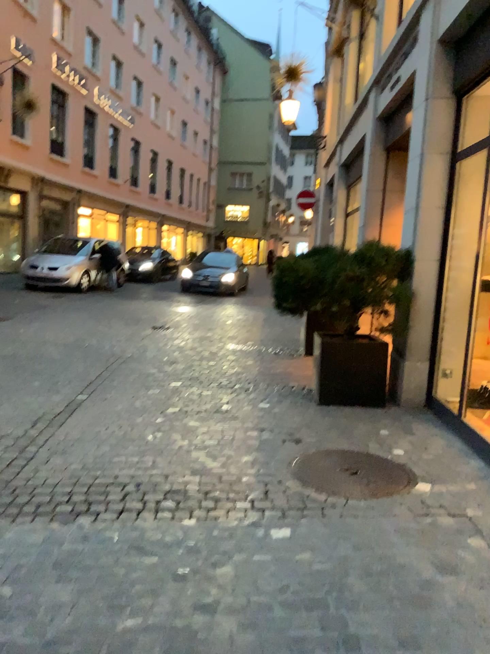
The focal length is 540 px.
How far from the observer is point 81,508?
278cm

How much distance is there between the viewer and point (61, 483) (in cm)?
308

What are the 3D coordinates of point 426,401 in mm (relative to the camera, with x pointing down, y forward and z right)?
(721, 4805, 1617)

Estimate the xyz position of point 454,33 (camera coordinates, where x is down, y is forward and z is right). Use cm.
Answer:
(-220, 416, 161)

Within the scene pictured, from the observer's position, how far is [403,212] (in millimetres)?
4750

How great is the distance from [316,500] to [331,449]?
33.0 inches

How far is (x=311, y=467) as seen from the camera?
341 centimetres

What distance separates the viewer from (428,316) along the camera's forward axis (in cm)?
471

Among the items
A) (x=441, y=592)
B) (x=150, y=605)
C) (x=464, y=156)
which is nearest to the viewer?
(x=150, y=605)

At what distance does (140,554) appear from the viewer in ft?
7.71

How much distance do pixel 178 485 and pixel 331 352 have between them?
2154 millimetres

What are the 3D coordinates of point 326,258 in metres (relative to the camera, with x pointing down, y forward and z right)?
(-0.55, 4.79, 0.73)

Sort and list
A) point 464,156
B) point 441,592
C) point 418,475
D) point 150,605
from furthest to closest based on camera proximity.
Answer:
point 464,156
point 418,475
point 441,592
point 150,605

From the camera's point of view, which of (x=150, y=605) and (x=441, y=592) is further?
(x=441, y=592)

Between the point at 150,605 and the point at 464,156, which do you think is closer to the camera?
the point at 150,605

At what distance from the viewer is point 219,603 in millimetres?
2029

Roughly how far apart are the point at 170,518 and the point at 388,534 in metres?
1.06

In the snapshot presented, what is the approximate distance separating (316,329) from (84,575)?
10.1 feet

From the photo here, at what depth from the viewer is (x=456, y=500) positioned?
3.01 metres

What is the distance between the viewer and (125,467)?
3318mm

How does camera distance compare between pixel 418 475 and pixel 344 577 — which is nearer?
pixel 344 577

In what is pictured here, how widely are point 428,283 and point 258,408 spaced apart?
1837mm

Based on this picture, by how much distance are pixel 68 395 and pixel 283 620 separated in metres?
3.40
